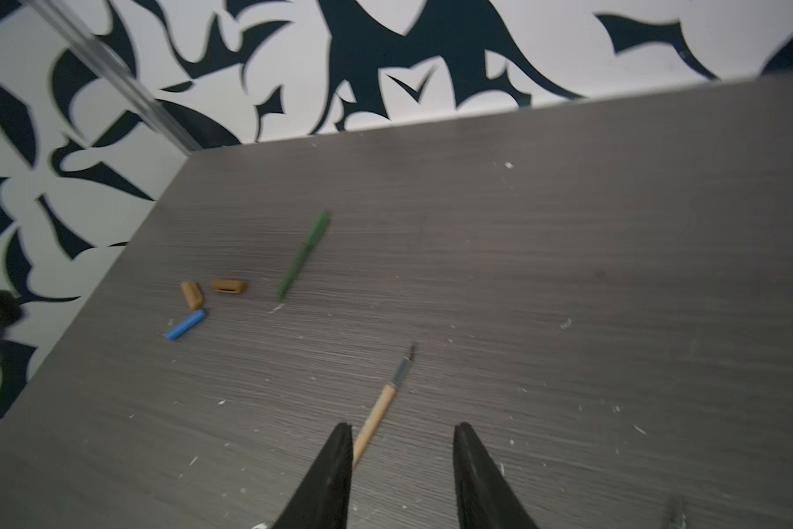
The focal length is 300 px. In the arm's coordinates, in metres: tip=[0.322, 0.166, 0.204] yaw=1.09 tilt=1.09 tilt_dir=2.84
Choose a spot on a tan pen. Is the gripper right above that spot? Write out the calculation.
Tan pen: at (378, 415)
Spot straight below the gripper: (478, 462)
Offset right in the image ≈ -0.087 m
Offset up in the image ≈ 0.038 m
Image right, in the arm's axes = (cos(yaw), sin(yaw)) = (cos(1.09), sin(1.09)) = (0.462, 0.887)
Image up, in the arm's axes = (-sin(yaw), cos(yaw)) = (-0.887, 0.462)
Move = offset right × image right + offset up × image up = -0.087 × (0.462, 0.887) + 0.038 × (-0.887, 0.462) = (-0.074, -0.060) m
Target = tip + move = (0.322, 0.166) + (-0.074, -0.060) = (0.248, 0.106) m
Distance to move = √((-0.074)² + (-0.060)²) = 0.095 m
Lined up (within 0.02 m)? 0.095 ≥ 0.02, so no
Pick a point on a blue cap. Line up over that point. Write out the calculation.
Blue cap: at (185, 324)
Spot straight below the gripper: (478, 462)
Offset right in the image ≈ -0.382 m
Offset up in the image ≈ 0.163 m
Image right, in the arm's axes = (cos(yaw), sin(yaw)) = (cos(1.09), sin(1.09)) = (0.462, 0.887)
Image up, in the arm's axes = (-sin(yaw), cos(yaw)) = (-0.887, 0.462)
Move = offset right × image right + offset up × image up = -0.382 × (0.462, 0.887) + 0.163 × (-0.887, 0.462) = (-0.321, -0.264) m
Target = tip + move = (0.322, 0.166) + (-0.321, -0.264) = (0.001, -0.098) m
Distance to move = √((-0.321)² + (-0.264)²) = 0.416 m
Lined up already (within 0.02 m)? 0.416 ≥ 0.02, so no
